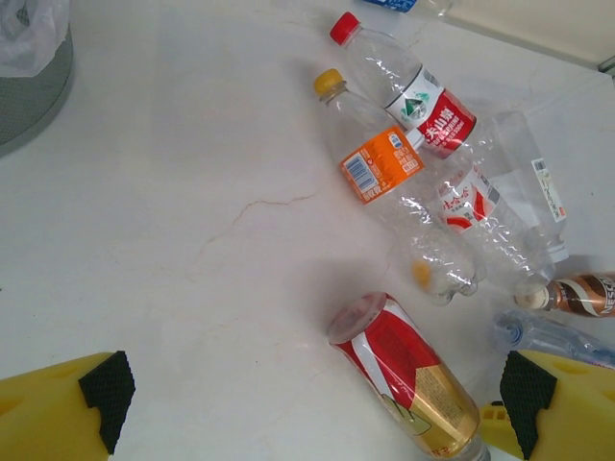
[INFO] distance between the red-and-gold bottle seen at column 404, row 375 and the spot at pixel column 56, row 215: 11.8 inches.
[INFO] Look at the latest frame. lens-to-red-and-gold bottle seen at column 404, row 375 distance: 11.7 inches.
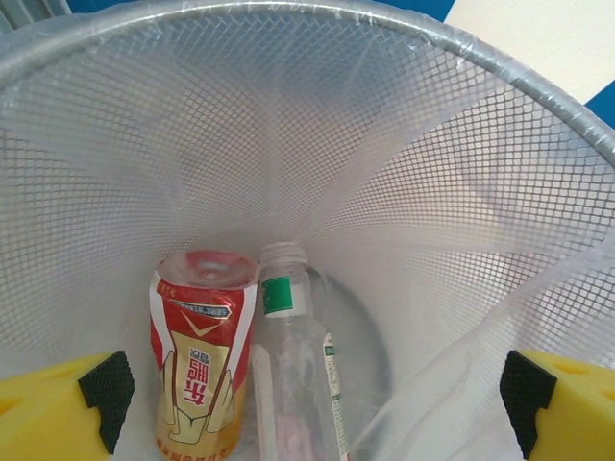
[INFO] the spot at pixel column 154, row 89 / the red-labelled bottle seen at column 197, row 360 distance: 6.3 inches.
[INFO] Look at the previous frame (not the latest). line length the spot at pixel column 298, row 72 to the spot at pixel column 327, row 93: 2.5 inches.
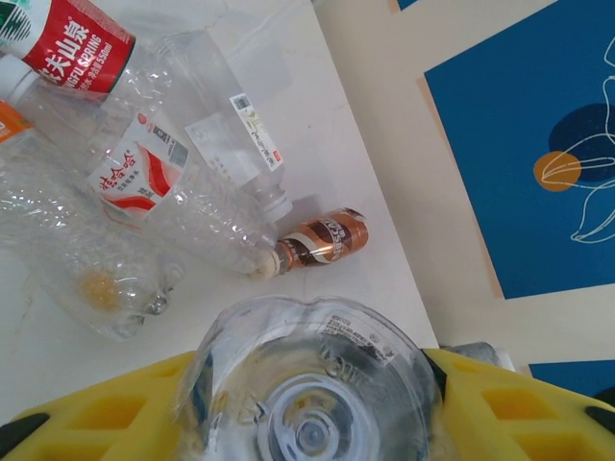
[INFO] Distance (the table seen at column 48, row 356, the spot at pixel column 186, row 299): 4.2 inches.
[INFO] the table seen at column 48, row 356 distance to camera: 9.3 inches.
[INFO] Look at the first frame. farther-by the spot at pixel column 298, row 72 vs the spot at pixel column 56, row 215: 4.9 inches.
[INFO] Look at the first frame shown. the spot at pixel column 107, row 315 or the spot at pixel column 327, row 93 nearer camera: The spot at pixel column 107, row 315.
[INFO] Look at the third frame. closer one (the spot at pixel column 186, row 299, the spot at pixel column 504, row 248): The spot at pixel column 186, row 299.
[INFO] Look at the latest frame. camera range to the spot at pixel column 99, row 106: 10.3 inches.
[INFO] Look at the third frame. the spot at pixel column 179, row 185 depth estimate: 10.9 inches.
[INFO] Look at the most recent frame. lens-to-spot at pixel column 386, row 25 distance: 25.7 inches.
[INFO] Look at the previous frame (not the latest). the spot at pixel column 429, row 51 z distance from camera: 5.8 inches.
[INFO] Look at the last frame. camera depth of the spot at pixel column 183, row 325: 12.3 inches.
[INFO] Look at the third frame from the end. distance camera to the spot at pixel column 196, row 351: 12.0 inches.
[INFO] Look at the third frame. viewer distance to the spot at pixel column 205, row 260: 13.5 inches.
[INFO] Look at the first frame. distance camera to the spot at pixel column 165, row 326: 11.8 inches.
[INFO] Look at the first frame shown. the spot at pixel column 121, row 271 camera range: 11.7 inches.
